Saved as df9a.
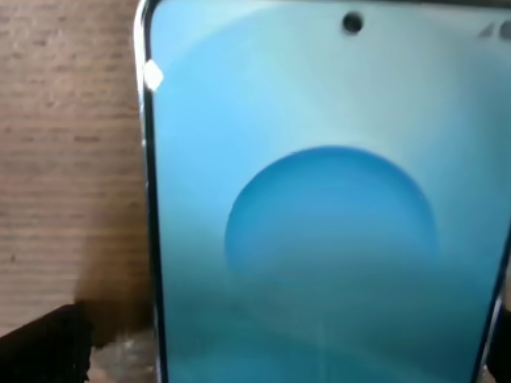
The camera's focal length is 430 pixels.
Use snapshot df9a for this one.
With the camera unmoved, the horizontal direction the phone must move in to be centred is left.
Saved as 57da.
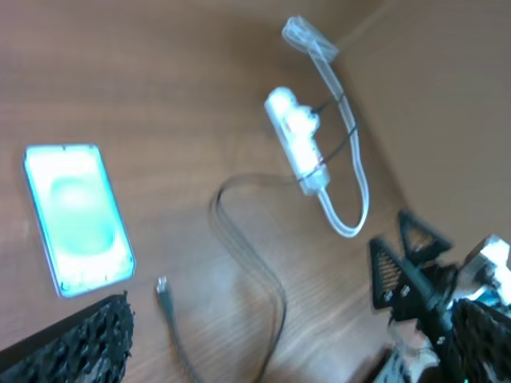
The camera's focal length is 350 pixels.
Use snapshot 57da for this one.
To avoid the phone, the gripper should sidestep right.
